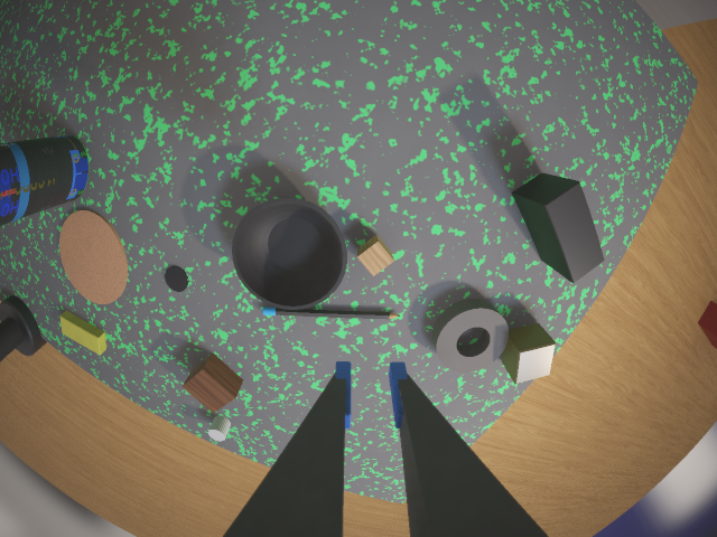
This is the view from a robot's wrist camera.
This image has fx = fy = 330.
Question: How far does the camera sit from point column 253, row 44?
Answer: 20.6 centimeters

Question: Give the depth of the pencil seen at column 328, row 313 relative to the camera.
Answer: 28.0 centimeters

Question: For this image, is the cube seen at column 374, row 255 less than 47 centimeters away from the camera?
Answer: yes

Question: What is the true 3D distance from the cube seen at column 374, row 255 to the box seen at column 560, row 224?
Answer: 13.8 centimeters

